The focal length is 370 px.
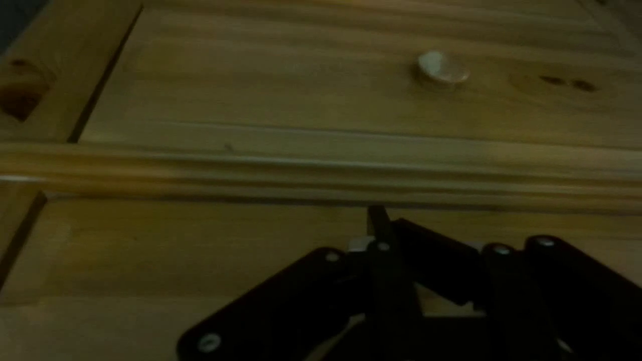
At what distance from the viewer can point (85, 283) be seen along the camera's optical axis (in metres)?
0.184

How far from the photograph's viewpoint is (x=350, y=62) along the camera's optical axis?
34.4 centimetres

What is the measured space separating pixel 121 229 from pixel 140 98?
11.7cm

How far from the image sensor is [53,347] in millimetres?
163

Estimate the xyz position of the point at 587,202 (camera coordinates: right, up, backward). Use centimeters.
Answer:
(18.0, -1.3, -25.1)

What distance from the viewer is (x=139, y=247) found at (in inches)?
7.89

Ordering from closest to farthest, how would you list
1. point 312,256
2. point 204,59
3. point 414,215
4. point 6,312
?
point 312,256, point 6,312, point 414,215, point 204,59

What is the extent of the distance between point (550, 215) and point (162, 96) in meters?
0.293

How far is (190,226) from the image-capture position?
0.213 metres

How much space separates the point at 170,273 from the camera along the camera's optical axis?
0.631 ft

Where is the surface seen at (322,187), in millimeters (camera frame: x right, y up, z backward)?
(0, -3, -234)

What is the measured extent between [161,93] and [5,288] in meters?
0.163

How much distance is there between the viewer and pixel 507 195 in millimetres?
245

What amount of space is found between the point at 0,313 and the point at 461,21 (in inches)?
18.88

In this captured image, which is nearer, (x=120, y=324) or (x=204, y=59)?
(x=120, y=324)

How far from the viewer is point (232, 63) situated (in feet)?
1.058

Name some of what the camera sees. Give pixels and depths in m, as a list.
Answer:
- round knob [444, 66]: 0.340 m
- panel [276, 90]: 0.303 m
- moulded rail [251, 172]: 0.228 m

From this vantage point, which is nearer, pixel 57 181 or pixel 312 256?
pixel 312 256
